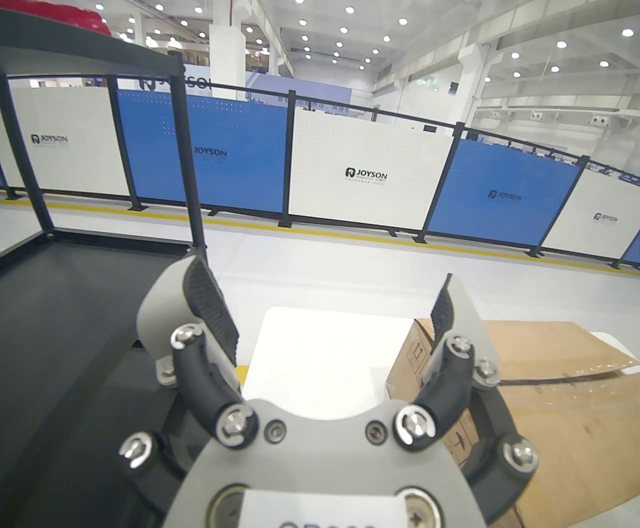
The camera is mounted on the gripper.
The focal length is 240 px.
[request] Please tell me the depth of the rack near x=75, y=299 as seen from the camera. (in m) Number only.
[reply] 0.352
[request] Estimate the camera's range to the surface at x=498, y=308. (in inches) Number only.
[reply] 71.1
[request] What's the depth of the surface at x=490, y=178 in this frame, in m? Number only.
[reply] 2.324
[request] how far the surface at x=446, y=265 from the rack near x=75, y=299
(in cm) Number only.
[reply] 246.8
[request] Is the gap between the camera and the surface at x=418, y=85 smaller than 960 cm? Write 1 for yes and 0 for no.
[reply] 1
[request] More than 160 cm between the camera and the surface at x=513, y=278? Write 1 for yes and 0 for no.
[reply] 1
